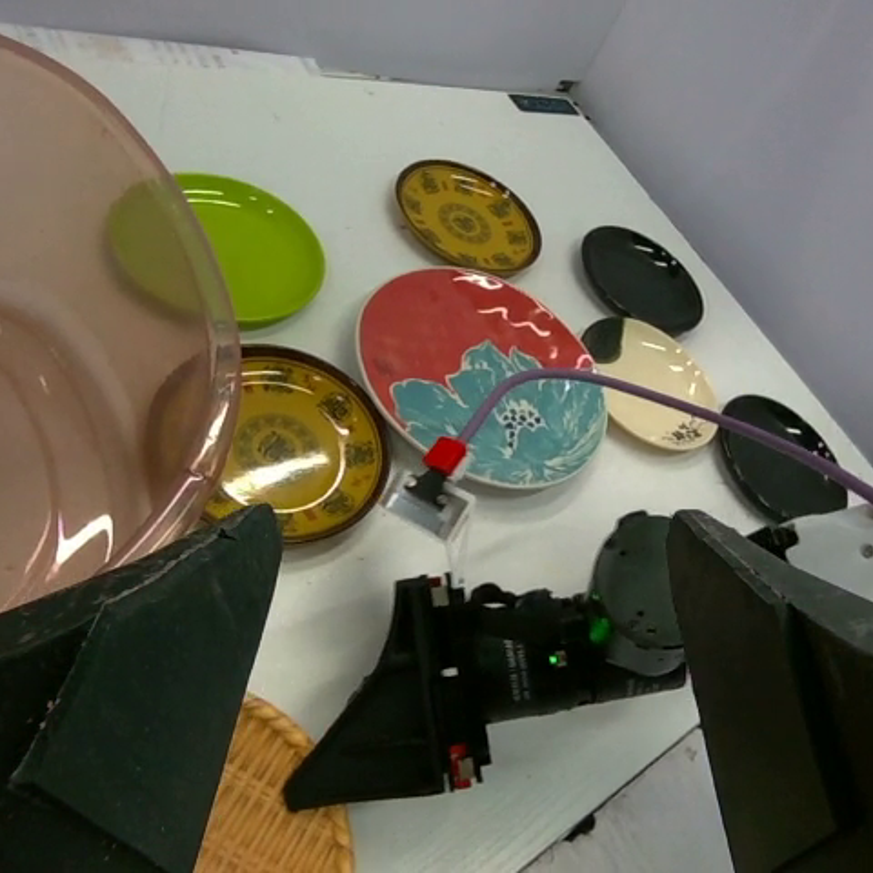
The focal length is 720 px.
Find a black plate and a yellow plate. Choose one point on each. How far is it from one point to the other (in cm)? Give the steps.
Black plate: at (637, 277), depth ≈ 76.5 cm
Yellow plate: at (459, 210), depth ≈ 70.0 cm
Offset in the image plane ≈ 19.5 cm
Depth offset = 76.5 − 70.0 = 6.5 cm
Straight-line distance = √(offset in the image plane² + depth offset²) = √(19.5² + 6.5²) = 20.6 cm
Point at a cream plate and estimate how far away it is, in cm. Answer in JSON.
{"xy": [632, 350], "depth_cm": 69.6}
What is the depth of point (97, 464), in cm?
41.2
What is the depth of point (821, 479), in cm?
70.0
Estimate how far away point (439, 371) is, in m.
0.562
